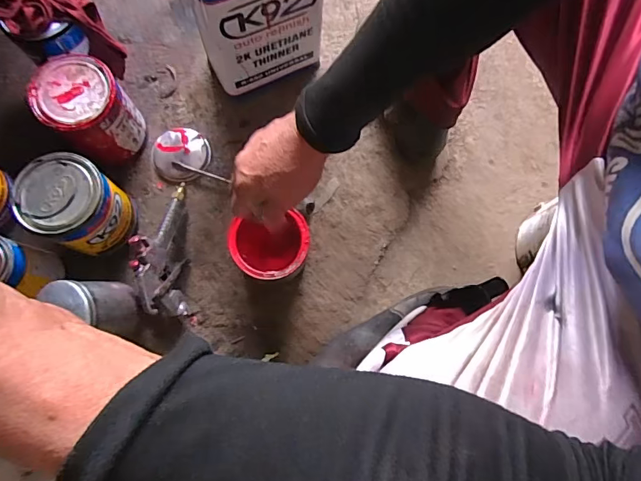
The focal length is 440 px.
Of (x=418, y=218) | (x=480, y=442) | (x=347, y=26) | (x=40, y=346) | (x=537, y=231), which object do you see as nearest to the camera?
(x=40, y=346)

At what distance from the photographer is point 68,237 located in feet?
1.745

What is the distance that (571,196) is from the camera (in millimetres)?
358

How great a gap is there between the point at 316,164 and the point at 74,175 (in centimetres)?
33.1

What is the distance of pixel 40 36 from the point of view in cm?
57.0

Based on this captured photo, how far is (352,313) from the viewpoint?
25.63 inches

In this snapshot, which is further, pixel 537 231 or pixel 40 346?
pixel 537 231

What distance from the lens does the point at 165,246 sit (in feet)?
1.934

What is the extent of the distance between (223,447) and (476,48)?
0.320 metres

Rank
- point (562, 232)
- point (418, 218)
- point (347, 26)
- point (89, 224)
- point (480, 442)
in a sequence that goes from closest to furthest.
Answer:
1. point (480, 442)
2. point (562, 232)
3. point (89, 224)
4. point (418, 218)
5. point (347, 26)

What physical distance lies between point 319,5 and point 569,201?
418mm

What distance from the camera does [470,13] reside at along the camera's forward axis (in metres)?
0.304

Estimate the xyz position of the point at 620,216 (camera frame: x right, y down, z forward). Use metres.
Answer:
(0.169, -0.014, 0.246)

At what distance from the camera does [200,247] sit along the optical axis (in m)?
0.655

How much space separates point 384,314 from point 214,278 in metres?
0.255

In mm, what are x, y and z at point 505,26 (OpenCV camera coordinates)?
(133, -153, 314)

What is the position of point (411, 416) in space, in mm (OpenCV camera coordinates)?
(36, 69, 172)

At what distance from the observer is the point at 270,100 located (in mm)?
724

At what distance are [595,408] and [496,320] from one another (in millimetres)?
74

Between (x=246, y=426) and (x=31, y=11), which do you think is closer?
(x=246, y=426)

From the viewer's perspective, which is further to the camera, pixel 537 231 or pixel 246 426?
pixel 537 231

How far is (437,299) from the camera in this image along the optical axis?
0.520 m

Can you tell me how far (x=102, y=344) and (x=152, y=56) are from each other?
68.6cm
